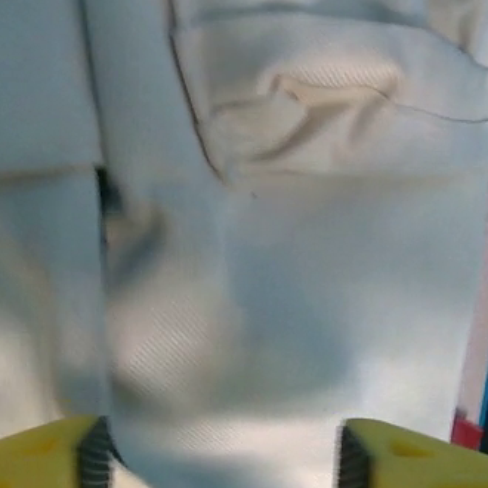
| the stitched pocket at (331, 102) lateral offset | 0.026 metres to the right. |
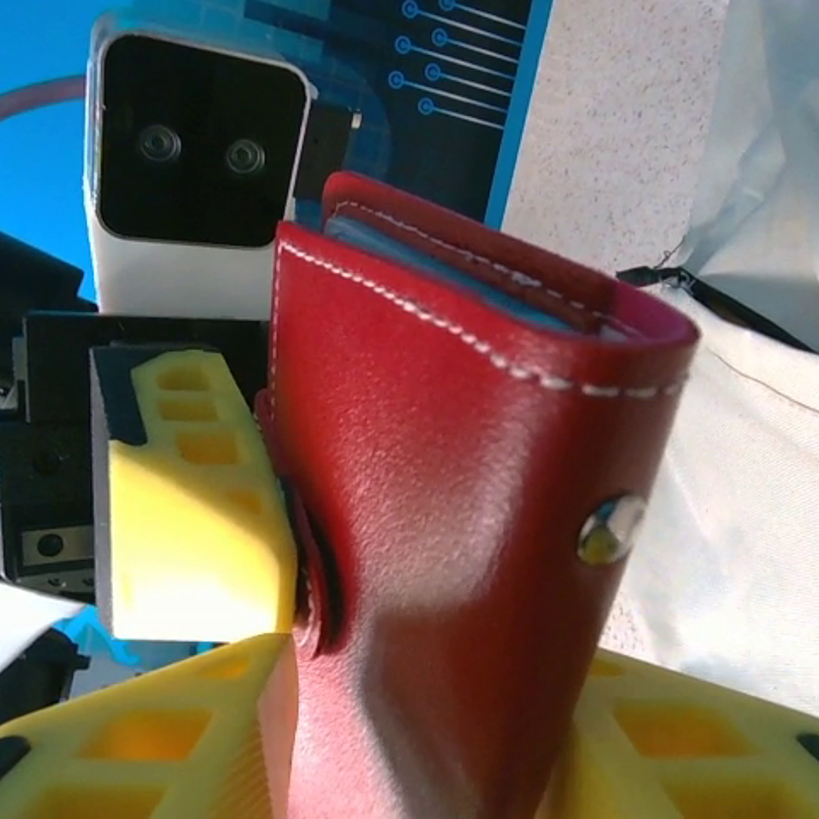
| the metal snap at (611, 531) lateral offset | 0.016 metres to the right. |
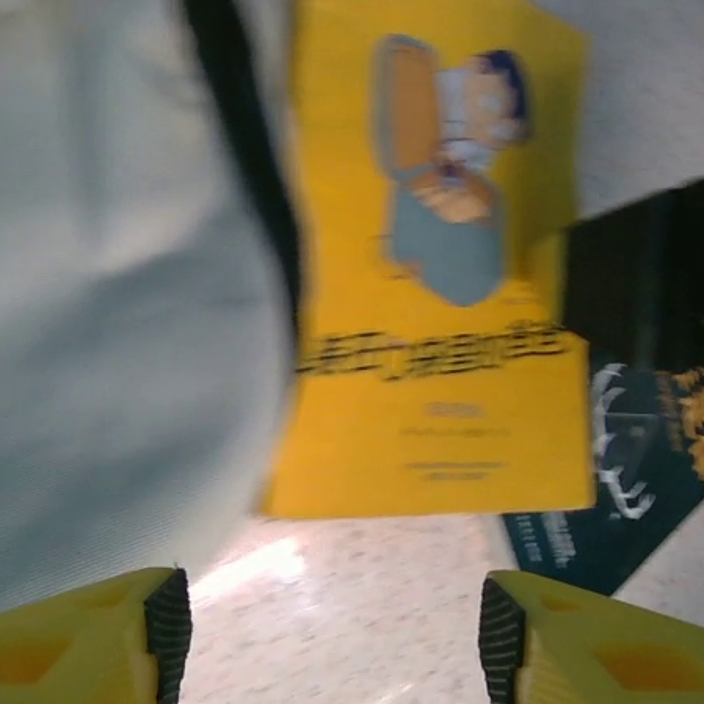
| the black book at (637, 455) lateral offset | 0.162 metres to the right. |
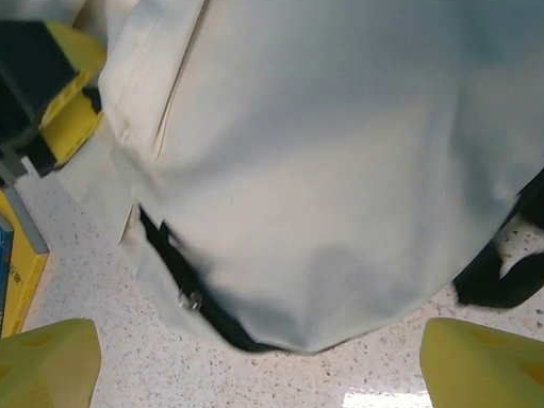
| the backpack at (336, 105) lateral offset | 0.034 metres to the right. |
